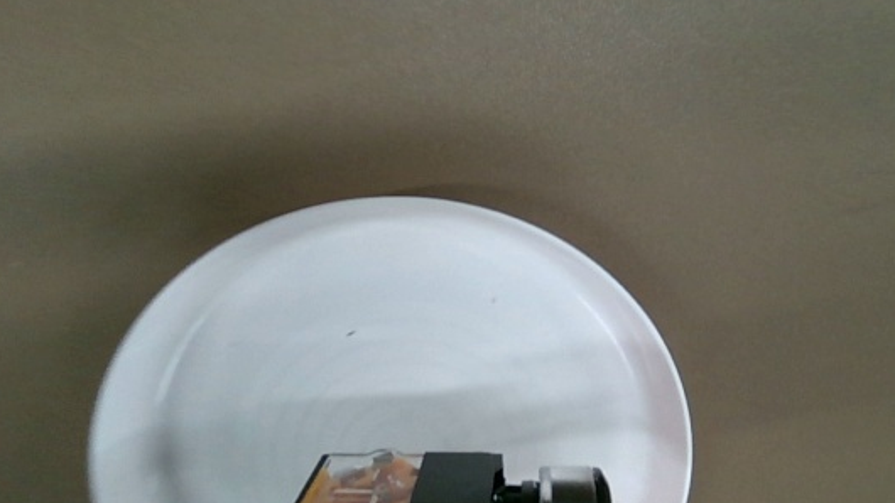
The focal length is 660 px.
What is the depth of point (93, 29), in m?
0.174
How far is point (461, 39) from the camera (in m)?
0.184
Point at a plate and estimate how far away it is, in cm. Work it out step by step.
Position in the image: (406, 324)
Edges: (94, 421), (672, 364)
Apparent size = sqrt((672 - 94)^2 + (421 - 364)^2) = 581 px
True size ≈ 17.2 cm
Depth = focal length * true size / apparent size = 660 * 17.2 / 581 = 19.5 cm
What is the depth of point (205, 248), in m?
0.195
